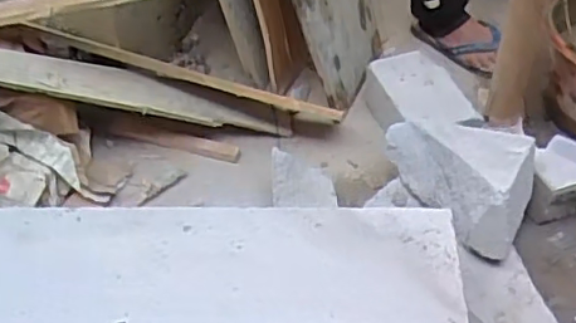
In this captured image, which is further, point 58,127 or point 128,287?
point 58,127

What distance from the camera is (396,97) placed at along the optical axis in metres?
1.255

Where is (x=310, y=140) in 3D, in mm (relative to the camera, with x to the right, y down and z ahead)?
(42, -40, 1367)

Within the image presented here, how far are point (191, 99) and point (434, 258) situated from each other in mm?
610

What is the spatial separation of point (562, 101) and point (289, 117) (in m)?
0.497

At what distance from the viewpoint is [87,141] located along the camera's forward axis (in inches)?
52.23

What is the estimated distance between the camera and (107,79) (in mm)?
1285

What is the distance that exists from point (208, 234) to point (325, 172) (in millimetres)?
368

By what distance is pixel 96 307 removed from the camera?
2.746ft

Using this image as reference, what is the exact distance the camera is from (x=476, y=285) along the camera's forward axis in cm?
97.7

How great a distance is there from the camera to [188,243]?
890 mm

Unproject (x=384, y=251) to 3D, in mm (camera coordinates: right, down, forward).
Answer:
(115, 108, 873)

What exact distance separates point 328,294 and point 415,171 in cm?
37.9

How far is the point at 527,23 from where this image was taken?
1.288 meters

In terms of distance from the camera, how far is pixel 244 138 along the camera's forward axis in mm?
1350

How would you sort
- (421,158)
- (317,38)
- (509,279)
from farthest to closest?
(317,38), (421,158), (509,279)

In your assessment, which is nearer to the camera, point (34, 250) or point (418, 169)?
point (34, 250)

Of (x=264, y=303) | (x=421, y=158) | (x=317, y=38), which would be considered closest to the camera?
(x=264, y=303)

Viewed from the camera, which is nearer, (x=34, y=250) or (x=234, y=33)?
(x=34, y=250)

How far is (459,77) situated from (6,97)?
825 mm

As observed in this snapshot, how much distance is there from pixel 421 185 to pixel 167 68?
0.521 metres

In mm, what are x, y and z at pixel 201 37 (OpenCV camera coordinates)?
(-190, -278, 1634)

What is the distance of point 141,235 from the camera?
90.9cm
